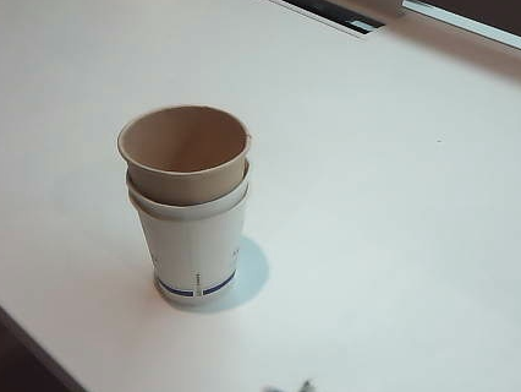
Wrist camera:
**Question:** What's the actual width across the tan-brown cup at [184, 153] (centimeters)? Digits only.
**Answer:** 7.3

